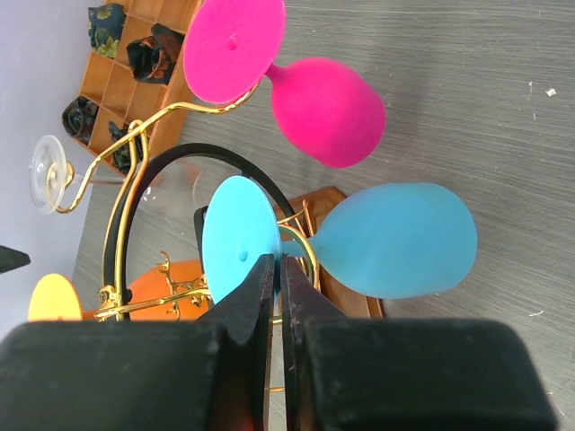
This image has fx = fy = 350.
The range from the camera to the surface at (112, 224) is 230 millimetres.
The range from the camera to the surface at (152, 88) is 615 millimetres.
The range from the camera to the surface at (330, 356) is 37 millimetres.
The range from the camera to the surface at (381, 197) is 205 millimetres.
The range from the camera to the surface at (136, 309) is 216 millimetres.
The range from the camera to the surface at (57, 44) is 650 millimetres.
